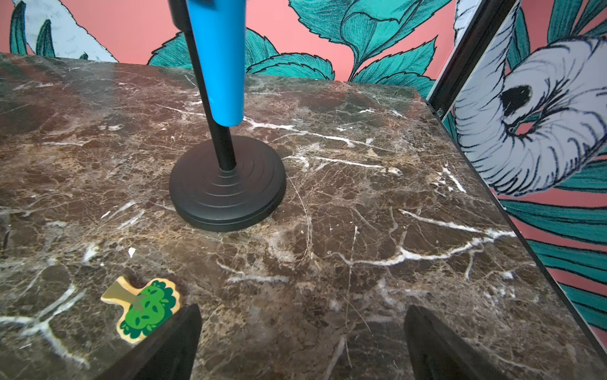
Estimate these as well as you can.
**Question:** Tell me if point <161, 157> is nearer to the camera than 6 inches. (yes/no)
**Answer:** no

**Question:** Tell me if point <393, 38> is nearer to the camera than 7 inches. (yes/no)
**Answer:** no

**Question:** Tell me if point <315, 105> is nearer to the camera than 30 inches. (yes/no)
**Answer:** yes

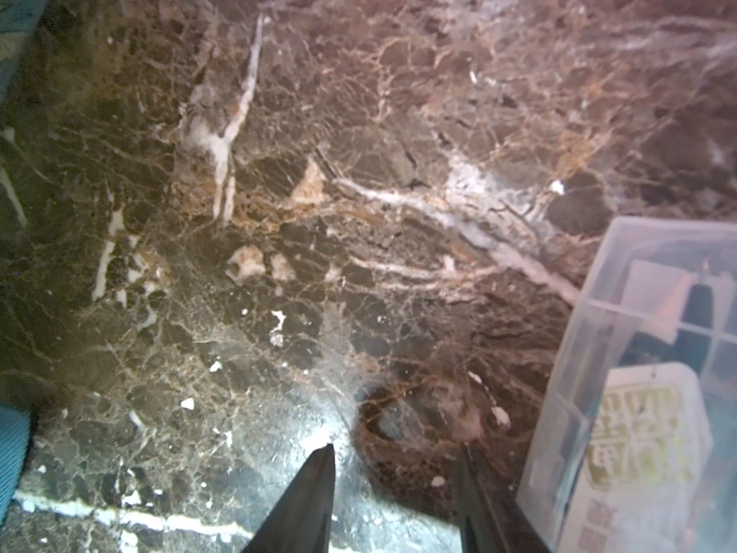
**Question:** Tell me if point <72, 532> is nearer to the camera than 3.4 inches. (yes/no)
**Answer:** no

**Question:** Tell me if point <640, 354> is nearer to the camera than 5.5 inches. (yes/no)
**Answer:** yes

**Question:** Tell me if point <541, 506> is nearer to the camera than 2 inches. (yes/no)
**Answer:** no

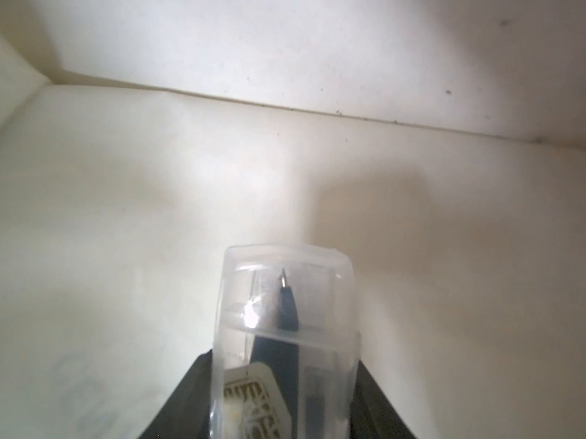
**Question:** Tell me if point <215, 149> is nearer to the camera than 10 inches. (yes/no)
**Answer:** yes

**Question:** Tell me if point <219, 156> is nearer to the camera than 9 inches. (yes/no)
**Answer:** yes

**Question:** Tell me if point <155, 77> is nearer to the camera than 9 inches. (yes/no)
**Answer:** yes

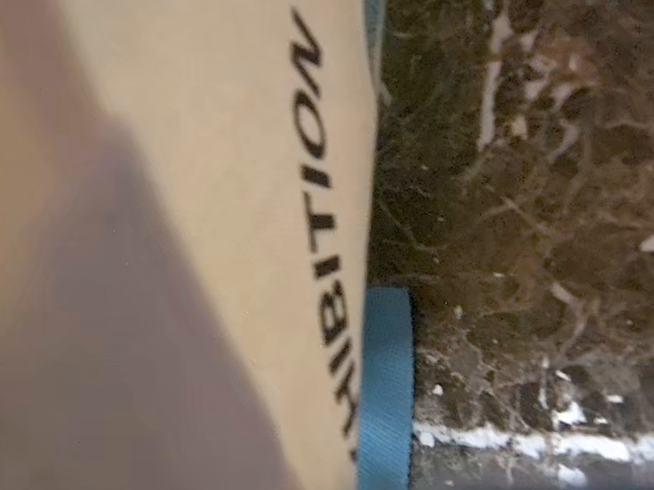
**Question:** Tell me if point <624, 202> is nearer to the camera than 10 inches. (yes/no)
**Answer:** yes

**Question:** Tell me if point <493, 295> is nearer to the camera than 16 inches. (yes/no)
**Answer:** yes

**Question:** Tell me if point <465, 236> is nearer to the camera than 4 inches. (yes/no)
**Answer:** no

